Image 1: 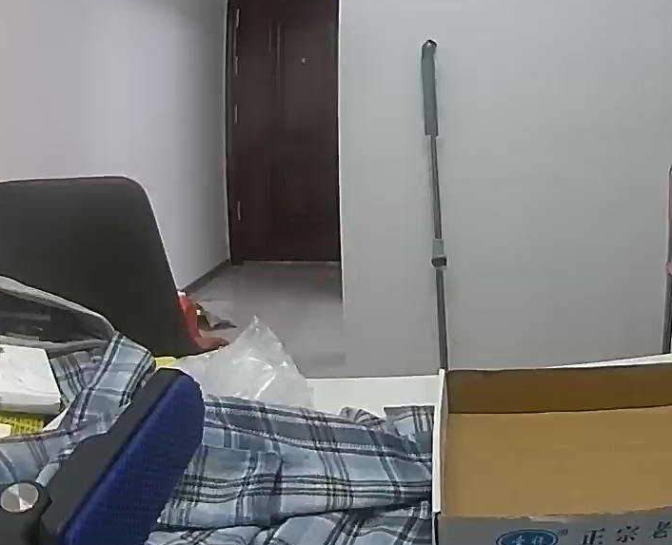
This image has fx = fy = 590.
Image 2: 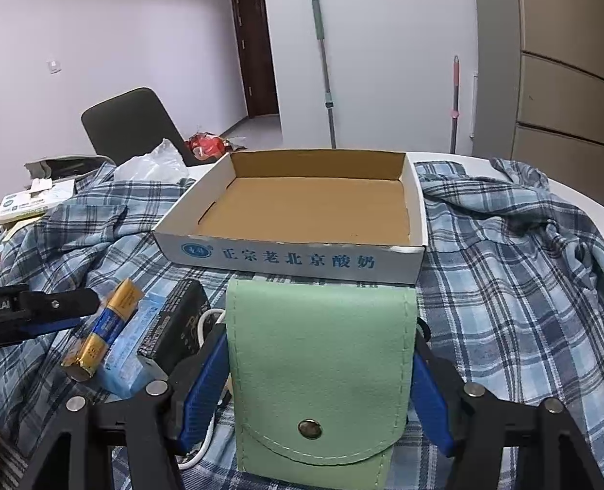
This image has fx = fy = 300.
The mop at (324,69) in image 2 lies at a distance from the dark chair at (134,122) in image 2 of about 85 cm.
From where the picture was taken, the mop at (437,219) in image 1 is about 146 cm away.
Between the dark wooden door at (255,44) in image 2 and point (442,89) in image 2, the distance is 328 cm.
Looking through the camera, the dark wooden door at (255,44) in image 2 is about 338 cm away.
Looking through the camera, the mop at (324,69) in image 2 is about 119 cm away.
